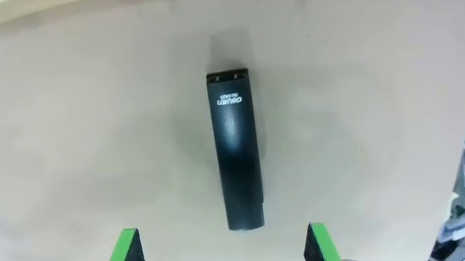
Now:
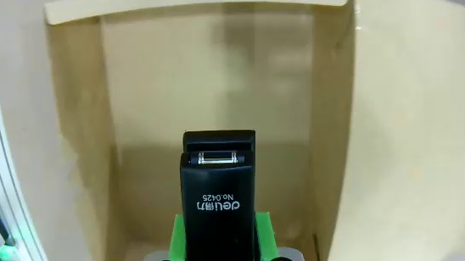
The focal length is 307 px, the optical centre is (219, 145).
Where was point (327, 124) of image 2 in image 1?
out of view
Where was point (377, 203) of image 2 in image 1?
out of view
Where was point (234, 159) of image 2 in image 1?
moved
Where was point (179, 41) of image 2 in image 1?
out of view
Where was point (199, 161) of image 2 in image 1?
moved
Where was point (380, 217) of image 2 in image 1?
out of view
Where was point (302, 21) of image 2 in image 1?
out of view
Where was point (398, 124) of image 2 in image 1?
out of view
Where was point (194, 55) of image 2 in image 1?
out of view
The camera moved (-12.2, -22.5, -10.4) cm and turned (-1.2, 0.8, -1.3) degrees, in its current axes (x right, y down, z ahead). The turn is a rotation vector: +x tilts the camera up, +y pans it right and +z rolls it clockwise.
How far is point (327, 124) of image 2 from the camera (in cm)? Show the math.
In image 1: out of view, so can't triangulate
Estimated depth ≈ 21.5 cm
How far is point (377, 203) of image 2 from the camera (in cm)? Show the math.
In image 1: out of view, so can't triangulate
Estimated depth ≈ 19.2 cm
